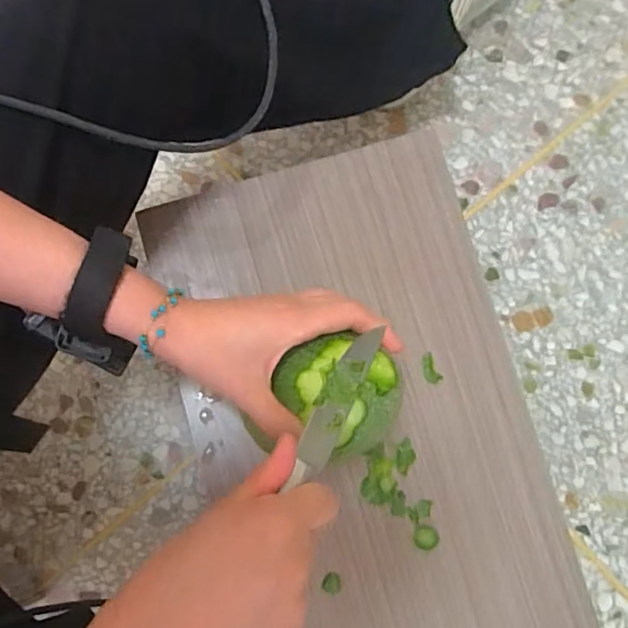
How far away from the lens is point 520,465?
0.489m

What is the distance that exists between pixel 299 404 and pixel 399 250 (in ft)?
0.788

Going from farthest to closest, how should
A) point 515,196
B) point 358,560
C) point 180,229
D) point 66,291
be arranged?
point 515,196 > point 180,229 > point 358,560 > point 66,291

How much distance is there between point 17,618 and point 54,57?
1.325ft

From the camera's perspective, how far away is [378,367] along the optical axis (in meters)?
0.332

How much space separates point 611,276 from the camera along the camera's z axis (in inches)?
27.16

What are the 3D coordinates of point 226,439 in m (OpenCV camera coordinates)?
(-0.078, 0.110, 0.455)

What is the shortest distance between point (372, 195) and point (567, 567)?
360 millimetres

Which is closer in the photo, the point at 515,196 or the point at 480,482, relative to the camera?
the point at 480,482

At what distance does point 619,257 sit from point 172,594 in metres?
0.634

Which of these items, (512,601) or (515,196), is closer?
(512,601)

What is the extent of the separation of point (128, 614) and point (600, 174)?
0.693m

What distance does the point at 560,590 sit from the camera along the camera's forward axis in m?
0.465

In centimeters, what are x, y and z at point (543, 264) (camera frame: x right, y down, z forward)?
(24.5, -4.5, 68.3)

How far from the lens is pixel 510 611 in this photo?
450 millimetres

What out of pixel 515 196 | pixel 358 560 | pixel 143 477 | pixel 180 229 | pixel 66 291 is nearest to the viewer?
pixel 66 291

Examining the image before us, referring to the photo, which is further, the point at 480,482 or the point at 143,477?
the point at 143,477

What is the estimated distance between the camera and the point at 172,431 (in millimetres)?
577

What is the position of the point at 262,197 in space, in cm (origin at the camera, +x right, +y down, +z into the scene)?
(-5.3, -9.9, 51.9)

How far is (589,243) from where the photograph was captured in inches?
27.48

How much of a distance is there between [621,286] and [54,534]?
2.240 feet

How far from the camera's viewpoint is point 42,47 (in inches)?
16.39

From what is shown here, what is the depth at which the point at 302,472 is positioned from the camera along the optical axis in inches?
11.57
